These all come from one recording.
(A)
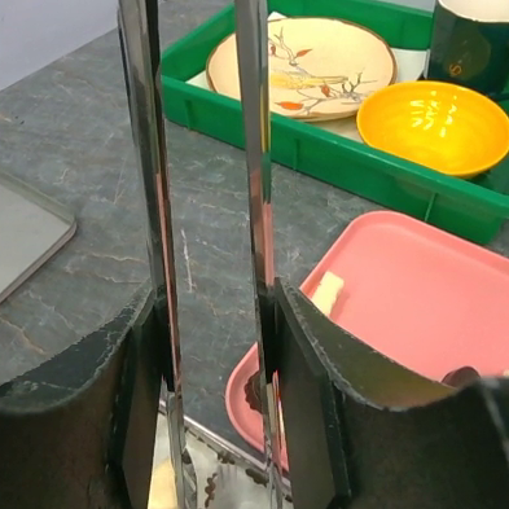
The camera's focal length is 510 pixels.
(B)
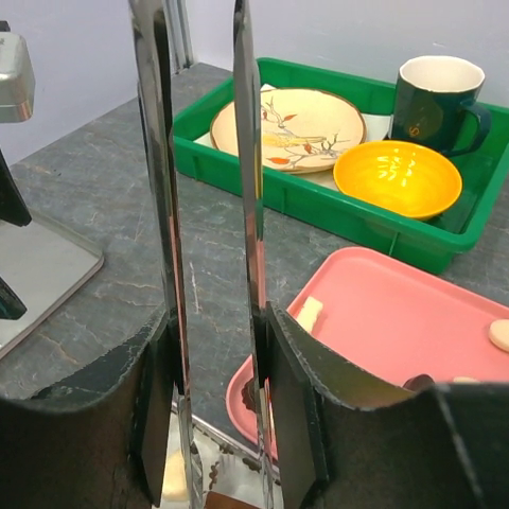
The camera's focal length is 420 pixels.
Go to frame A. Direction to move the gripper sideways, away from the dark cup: left.
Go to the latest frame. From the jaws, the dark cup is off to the right as seen in the photo.
